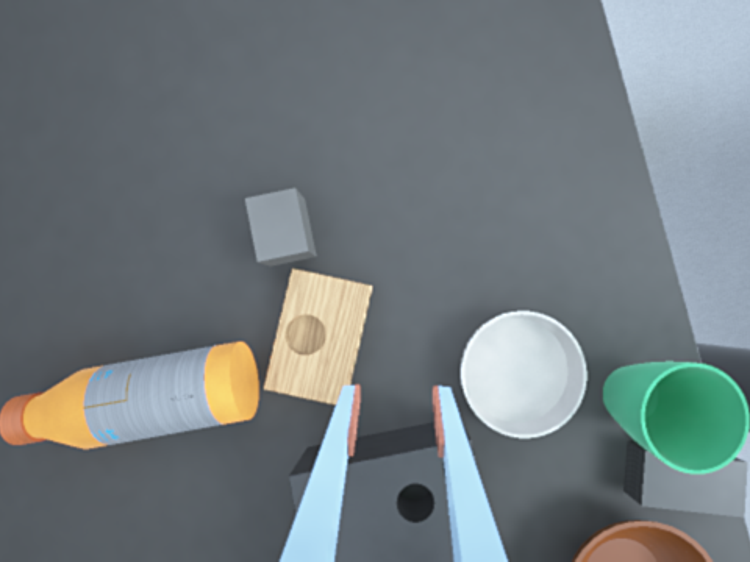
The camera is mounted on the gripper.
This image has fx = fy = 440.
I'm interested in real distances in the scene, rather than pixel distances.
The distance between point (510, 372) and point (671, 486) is 12.1 cm.
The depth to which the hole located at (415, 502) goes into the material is 2.9 cm.
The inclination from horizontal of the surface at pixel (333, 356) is 0 deg.
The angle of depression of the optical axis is 85 deg.
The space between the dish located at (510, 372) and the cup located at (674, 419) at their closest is 1.7 cm.
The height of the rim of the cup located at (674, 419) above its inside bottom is 6.4 cm.
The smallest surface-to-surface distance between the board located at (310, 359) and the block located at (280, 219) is 0.6 cm.
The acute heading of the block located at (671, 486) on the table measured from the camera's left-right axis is 7 deg.
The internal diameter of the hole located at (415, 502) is 2.2 cm.
